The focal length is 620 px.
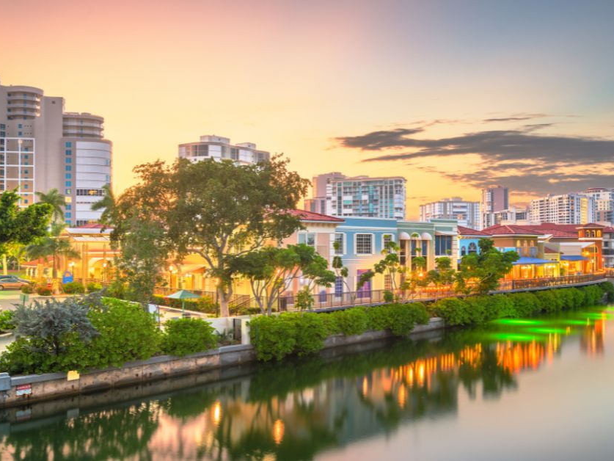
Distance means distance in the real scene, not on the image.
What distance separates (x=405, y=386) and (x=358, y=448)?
8.64 meters

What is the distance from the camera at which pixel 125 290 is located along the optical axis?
3002cm

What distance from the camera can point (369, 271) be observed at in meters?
41.3

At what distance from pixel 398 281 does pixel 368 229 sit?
16.4ft

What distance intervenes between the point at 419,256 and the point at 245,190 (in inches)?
830

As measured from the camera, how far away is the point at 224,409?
24.1m

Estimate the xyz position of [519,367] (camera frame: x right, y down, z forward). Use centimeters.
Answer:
(1133, 729, 3269)

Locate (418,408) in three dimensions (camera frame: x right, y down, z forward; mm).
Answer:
(4521, 7213, 24919)

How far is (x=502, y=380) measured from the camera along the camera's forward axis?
98.0 ft

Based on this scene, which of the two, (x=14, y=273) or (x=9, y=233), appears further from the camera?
(x=14, y=273)

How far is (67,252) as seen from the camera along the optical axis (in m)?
53.5

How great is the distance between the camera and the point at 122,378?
2549 centimetres

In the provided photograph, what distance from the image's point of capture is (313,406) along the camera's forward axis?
25045 millimetres

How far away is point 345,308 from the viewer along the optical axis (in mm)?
37663

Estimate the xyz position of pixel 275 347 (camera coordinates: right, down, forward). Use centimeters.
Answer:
(-154, 573, 3019)

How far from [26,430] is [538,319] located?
42083 mm

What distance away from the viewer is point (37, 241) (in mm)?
34265

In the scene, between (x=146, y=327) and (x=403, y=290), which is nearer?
(x=146, y=327)

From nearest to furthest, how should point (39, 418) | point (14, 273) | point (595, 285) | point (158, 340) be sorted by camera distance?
point (39, 418)
point (158, 340)
point (595, 285)
point (14, 273)

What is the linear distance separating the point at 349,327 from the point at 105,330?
1490cm

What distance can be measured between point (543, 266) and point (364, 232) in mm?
32371

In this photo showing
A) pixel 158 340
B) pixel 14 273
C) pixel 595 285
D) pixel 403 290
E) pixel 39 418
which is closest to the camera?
pixel 39 418

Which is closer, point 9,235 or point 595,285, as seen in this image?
point 9,235
